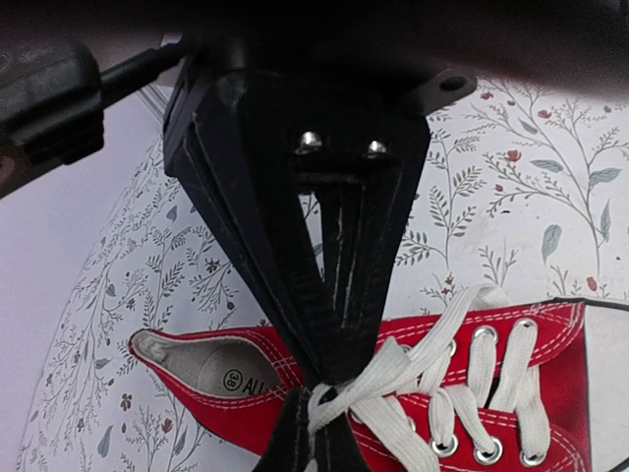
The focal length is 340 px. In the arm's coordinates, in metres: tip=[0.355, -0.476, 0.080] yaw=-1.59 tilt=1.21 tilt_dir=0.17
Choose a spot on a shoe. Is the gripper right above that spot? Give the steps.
Shoe: pixel (484, 388)
Spot straight below the gripper: (379, 426)
Offset right in the picture ≈ 0.052 m
Offset up in the picture ≈ 0.000 m
Picture right, in the arm's axes = (cos(yaw), sin(yaw)) = (cos(-1.59), sin(-1.59)) = (-0.019, -1.000)
Picture up, in the arm's axes = (-sin(yaw), cos(yaw)) = (1.000, -0.019)
Move = offset right × picture right + offset up × picture up = 0.052 × (-0.019, -1.000) + 0.000 × (1.000, -0.019) = (-0.001, -0.052) m
Goal = tip + move = (0.355, -0.476) + (-0.001, -0.052) = (0.354, -0.528) m
Length of the move = √((-0.001)² + (-0.052)²) = 0.052 m
Lined up (within 0.02 m)? 0.052 ≥ 0.02, so no
